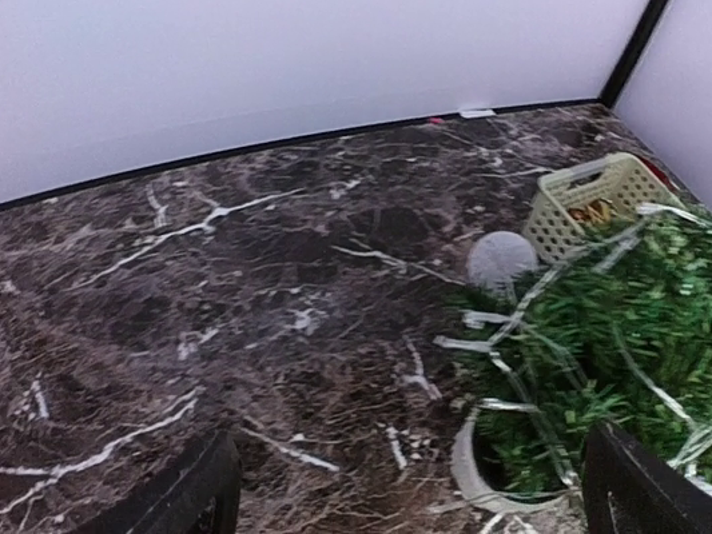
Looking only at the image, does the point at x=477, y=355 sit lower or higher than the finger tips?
Higher.
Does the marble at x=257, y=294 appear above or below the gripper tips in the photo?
Above.
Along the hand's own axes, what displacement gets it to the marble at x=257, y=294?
143 mm left, then 153 mm down, then 291 mm forward.
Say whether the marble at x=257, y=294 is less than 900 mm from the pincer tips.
Yes.
